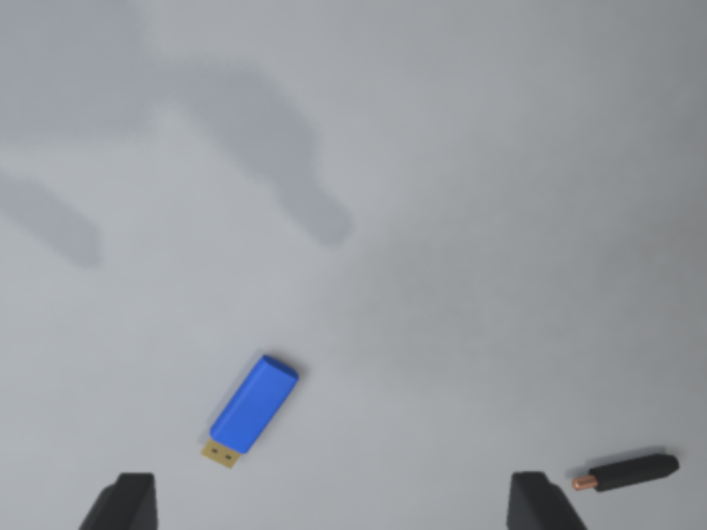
What left-right and up-down translation of the end effector aligns it with the spot at pixel (37, 214), leaving depth alone? Use centimetres.
left: 10.0 cm, then up: 5.1 cm

Identify whether the plug at (249, 411) is left or right of the gripper in the image.
left

How far above or below the gripper's pointing line is the spot at pixel (433, 25) in the wrist camera image? Use centimetres.
up: 11.4 cm

Is the plug at (628, 473) less than 30 cm from where the fingers end? (Y/N)
Y

